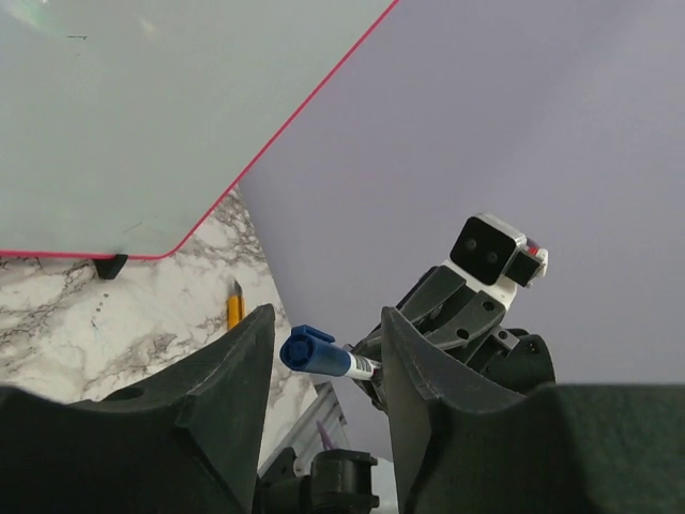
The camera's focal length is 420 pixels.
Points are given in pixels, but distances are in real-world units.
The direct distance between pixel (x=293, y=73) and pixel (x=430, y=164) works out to thirty-eight centimetres.
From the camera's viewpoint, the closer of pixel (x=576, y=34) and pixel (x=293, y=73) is pixel (x=293, y=73).
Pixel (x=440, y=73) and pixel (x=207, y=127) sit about forty-eight centimetres from each other.
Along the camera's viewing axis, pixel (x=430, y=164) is seventy-two centimetres out.
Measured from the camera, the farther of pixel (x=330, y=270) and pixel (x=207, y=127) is pixel (x=330, y=270).
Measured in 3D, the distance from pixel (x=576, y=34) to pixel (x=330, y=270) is fifty-five centimetres.
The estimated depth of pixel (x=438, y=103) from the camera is seventy-one centimetres.
